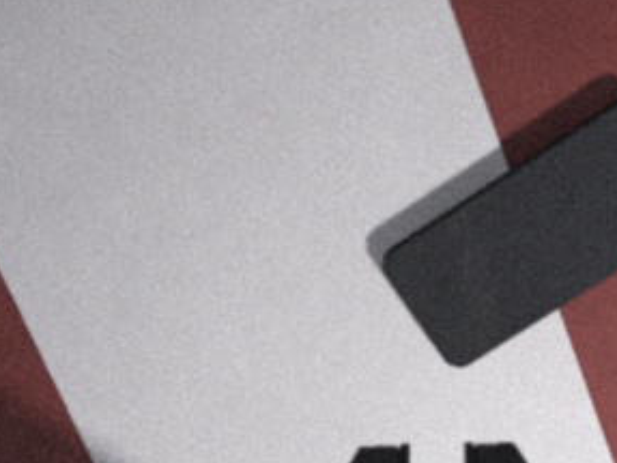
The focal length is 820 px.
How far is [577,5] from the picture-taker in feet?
1.26

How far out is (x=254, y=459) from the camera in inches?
17.97

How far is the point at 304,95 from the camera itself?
1.344ft

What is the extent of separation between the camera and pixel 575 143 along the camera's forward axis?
1.276ft

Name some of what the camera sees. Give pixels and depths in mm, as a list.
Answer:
- phone [542,233]: 401 mm

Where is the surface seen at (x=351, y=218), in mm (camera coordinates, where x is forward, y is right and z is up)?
(420, 22, 7)

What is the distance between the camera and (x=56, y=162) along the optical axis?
0.43 m

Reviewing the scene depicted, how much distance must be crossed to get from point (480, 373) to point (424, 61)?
0.17m

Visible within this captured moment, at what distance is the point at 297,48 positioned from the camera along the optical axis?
1.329ft

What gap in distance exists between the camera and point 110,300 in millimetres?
446

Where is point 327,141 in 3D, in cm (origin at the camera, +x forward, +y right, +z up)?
(41.3, 1.0, 4.5)

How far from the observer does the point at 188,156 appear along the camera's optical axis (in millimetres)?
424
